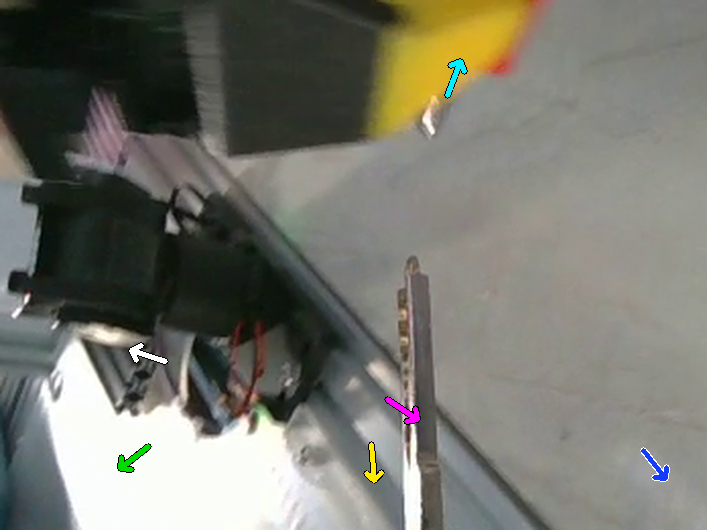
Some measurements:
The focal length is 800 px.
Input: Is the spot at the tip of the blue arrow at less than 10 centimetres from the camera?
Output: no
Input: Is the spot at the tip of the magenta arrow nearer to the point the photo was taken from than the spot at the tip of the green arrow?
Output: yes
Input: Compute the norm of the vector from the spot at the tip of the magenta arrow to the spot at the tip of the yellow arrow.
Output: approximately 33.7 centimetres
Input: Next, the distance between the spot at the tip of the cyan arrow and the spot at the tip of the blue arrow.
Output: approximately 19.3 centimetres
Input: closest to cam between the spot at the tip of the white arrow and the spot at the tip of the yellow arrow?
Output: the spot at the tip of the yellow arrow
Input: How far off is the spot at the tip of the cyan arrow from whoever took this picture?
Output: approximately 15.7 centimetres
